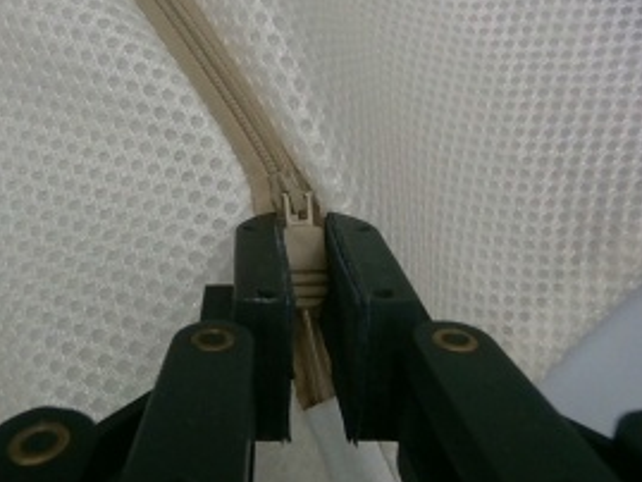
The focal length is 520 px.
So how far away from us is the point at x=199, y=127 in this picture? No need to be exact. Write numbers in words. ten centimetres
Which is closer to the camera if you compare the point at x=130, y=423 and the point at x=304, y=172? the point at x=130, y=423
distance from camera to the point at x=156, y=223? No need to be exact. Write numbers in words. nine centimetres
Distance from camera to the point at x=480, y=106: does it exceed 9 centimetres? yes
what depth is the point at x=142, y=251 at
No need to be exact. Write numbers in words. nine centimetres
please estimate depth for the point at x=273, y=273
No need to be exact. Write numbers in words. eight centimetres
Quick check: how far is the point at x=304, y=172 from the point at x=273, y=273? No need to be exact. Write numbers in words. three centimetres
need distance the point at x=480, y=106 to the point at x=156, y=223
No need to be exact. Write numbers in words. ten centimetres
